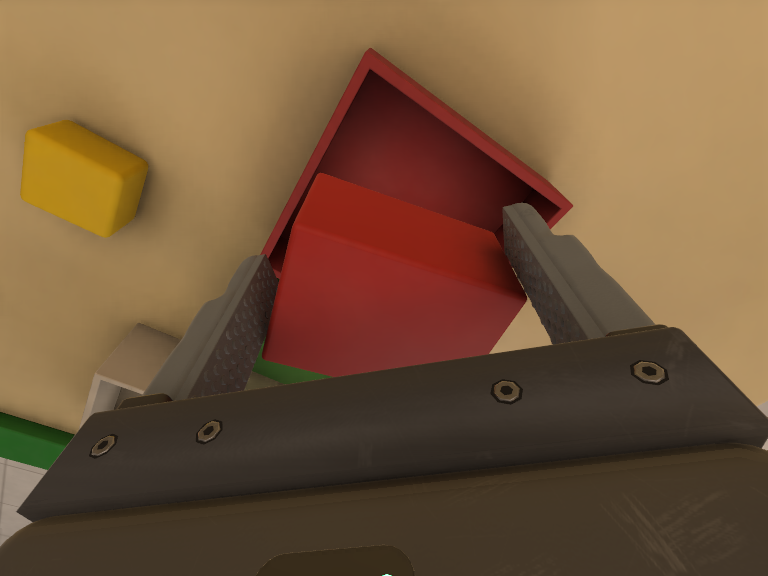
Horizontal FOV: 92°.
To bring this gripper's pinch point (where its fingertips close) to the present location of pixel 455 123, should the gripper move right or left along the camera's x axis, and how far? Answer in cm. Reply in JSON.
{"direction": "right", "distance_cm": 3.4}

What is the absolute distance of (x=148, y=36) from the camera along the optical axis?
0.192m

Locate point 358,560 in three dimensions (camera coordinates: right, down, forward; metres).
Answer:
(-0.003, 0.031, 0.043)

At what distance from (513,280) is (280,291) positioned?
0.261 ft

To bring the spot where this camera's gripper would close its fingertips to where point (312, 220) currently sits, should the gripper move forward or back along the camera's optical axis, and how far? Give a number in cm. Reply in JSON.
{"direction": "back", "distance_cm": 3.8}

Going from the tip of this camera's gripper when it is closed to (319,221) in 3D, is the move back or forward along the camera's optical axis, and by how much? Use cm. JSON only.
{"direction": "back", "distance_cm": 3.7}

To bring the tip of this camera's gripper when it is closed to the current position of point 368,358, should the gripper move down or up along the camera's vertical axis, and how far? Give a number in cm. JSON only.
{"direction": "down", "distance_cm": 4.1}

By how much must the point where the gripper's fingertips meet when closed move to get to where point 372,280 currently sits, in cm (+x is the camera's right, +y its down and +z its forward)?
(-0.4, 1.2, -3.2)

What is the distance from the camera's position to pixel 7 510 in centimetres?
205.6

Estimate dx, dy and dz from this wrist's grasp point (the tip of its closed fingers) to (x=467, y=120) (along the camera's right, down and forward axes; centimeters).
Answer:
(4.7, -8.0, 5.8)

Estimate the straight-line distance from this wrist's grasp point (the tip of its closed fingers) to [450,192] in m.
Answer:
0.103

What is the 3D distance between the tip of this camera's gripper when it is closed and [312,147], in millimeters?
108

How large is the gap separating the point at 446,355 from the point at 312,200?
0.073m

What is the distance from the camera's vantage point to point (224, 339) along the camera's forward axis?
0.370 feet

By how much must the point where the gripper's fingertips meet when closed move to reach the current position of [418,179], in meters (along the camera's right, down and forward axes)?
(0.021, -0.052, 0.078)

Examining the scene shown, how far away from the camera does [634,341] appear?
0.199 feet

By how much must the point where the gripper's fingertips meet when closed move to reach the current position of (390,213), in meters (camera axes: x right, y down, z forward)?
(0.002, -0.013, -0.012)

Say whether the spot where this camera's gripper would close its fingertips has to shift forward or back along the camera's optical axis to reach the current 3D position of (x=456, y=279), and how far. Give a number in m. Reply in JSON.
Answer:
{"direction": "back", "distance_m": 0.032}

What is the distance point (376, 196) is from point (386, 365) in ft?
0.217

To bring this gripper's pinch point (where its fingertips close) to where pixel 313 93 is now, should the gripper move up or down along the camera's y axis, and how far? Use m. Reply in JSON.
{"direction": "up", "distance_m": 0.093}
